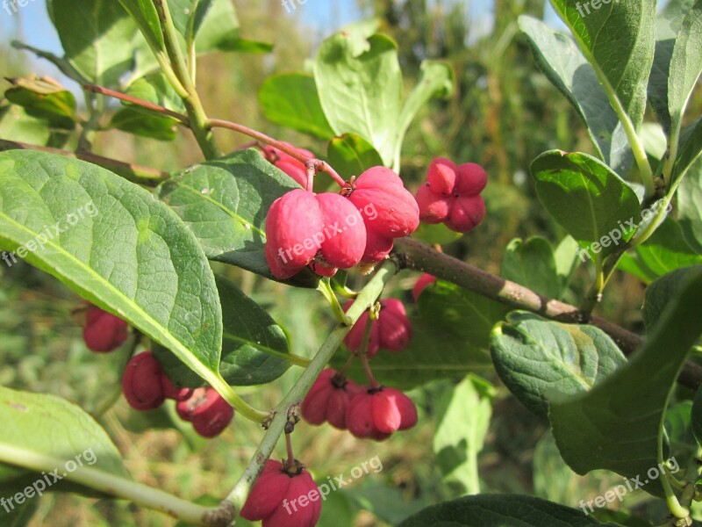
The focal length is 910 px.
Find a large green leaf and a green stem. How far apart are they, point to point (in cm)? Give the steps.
Large green leaf: at (230, 206), depth: about 12.6 cm
Green stem: at (304, 386), depth: about 11.3 cm
Difference across the image: about 2.6 cm
Depth difference = 12.6 - 11.3 = 1.3 cm
Distance = sqrt(difference across the image^2 + depth difference^2) = sqrt(2.6^2 + 1.3^2) = 2.9 cm
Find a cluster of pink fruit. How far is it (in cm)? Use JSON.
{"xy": [338, 223], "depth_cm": 11.4}
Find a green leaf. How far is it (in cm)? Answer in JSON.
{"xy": [440, 340], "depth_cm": 15.9}
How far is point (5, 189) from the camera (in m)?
0.12
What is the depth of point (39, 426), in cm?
10.2
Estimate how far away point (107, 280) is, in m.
0.12
